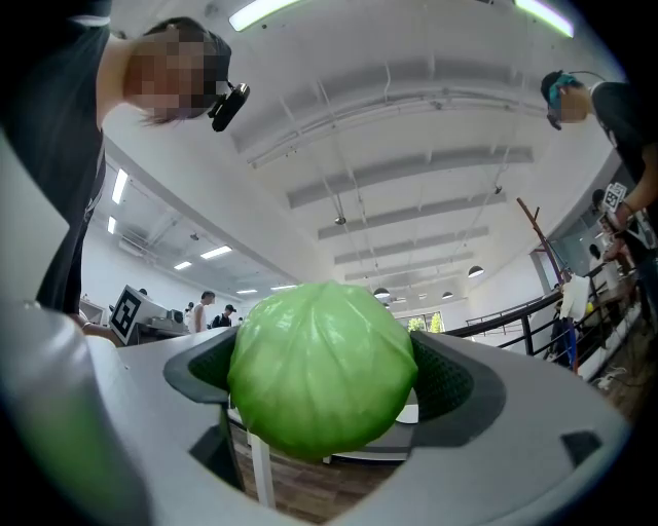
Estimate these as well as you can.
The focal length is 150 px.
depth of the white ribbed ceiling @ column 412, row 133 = 1.86 metres
